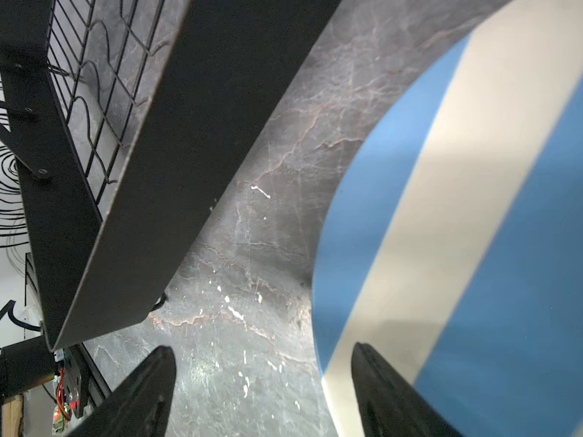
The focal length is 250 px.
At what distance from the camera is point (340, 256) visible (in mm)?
109

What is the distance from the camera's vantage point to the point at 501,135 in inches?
3.35

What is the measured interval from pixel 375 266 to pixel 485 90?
0.066 meters

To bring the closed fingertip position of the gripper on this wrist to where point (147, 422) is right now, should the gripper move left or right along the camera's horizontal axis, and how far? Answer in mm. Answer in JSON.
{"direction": "left", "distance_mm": 31}

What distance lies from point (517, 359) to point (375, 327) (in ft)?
0.135

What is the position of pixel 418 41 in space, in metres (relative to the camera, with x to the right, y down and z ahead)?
(0.047, -0.063, 0.099)

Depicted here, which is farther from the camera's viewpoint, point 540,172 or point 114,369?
point 114,369

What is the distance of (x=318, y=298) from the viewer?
0.111 meters

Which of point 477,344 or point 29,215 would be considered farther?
point 29,215

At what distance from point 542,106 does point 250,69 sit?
0.089 meters

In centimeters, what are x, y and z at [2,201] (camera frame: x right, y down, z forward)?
(-61.2, -3.3, 44.5)

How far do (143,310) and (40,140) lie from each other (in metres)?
0.212

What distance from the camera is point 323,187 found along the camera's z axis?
0.121 m

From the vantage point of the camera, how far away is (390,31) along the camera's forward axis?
0.104 metres

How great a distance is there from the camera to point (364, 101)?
110 millimetres

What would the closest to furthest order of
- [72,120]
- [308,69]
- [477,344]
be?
[477,344] → [308,69] → [72,120]

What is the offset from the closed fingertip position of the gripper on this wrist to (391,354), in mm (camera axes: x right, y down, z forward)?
(52, 1, 10)

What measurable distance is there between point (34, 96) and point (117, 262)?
0.302 meters

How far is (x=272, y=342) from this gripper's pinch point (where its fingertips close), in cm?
4.7

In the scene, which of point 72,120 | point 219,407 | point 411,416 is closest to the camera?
point 411,416

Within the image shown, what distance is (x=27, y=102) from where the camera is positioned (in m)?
0.237

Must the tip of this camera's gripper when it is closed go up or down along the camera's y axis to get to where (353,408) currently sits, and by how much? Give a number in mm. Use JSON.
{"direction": "down", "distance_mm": 26}

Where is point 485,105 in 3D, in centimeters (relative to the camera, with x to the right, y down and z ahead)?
(6.0, -3.4, 8.5)

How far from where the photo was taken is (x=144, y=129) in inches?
2.92

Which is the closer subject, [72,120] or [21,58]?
[72,120]

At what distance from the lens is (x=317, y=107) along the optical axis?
0.396 feet

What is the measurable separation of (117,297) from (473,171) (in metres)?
0.169
